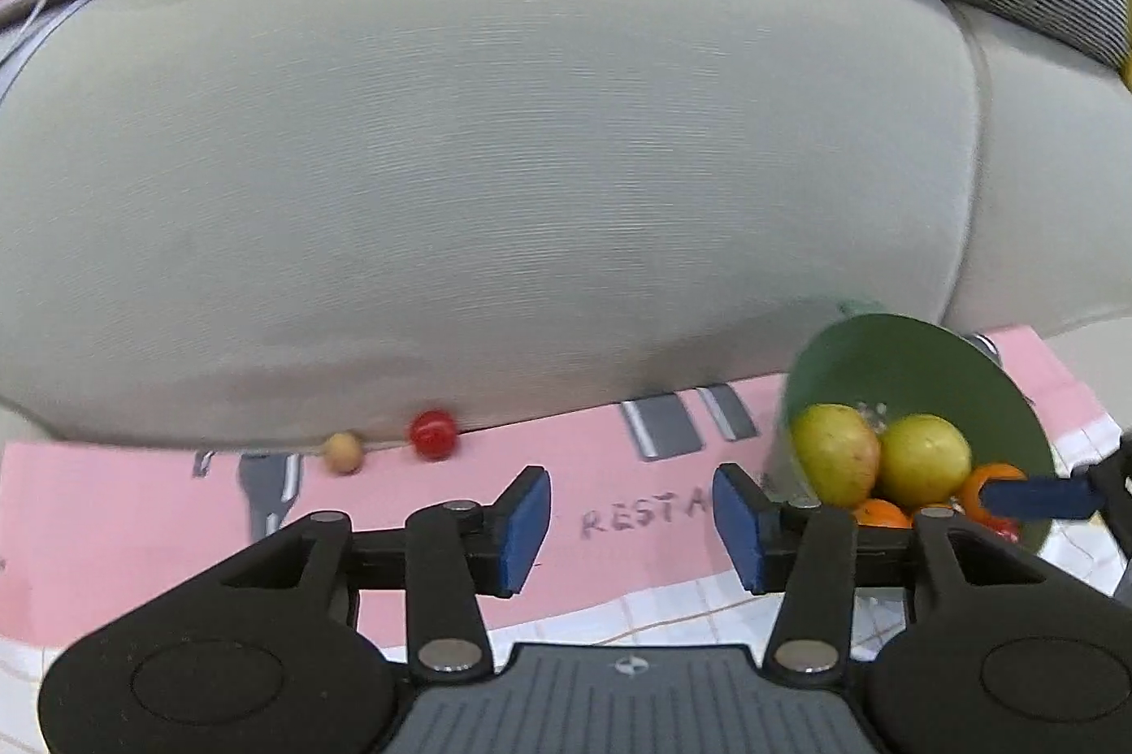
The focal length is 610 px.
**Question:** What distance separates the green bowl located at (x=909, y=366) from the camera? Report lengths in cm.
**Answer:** 39.7 cm from the camera.

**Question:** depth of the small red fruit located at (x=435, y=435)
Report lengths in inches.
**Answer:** 13.7 in, roughly.

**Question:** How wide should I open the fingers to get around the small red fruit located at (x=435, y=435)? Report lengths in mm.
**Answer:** Looks like 31 mm.

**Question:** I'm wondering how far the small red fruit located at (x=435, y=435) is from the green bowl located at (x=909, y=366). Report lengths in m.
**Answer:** That's roughly 0.320 m.

